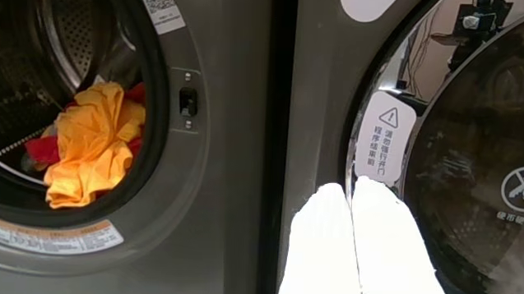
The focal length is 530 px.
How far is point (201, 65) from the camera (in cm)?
58.3
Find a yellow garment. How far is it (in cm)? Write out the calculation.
Location: (100, 122)
Edge pixels: (74, 206), (111, 83)
Apparent span = sqrt((111 - 74)^2 + (206 - 83)^2) = 128 px
Physical span ≈ 19.6 cm
Distance from the camera = focal length * physical span / apparent span = 530 * 19.6 / 128 = 81.2 cm
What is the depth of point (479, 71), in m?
0.50
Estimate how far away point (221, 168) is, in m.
0.66
